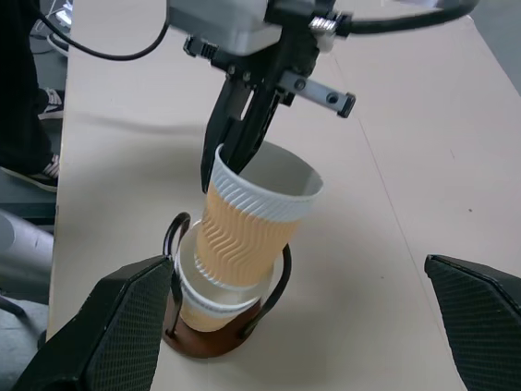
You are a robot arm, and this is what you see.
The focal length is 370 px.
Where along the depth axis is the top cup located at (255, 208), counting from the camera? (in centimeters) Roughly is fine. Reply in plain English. The depth of the top cup located at (255, 208) is 20 cm.
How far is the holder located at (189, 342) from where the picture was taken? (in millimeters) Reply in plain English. The distance between the lens and the holder located at (189, 342) is 331 mm.
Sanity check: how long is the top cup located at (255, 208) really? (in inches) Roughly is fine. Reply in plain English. The actual length of the top cup located at (255, 208) is close to 4 in.
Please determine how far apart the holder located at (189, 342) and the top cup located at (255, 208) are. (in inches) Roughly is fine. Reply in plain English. Between the holder located at (189, 342) and the top cup located at (255, 208), the distance is 7 in.
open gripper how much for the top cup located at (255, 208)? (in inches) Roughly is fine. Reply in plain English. The top cup located at (255, 208) measures 2 in across.
